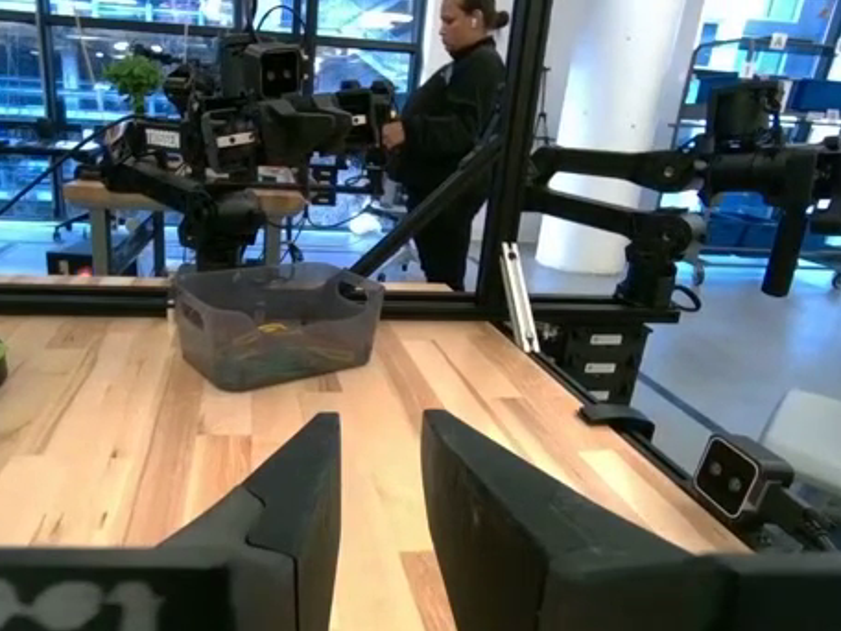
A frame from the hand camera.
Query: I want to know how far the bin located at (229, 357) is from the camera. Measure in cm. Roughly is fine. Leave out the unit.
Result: 54
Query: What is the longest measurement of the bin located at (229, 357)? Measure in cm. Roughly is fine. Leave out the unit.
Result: 21
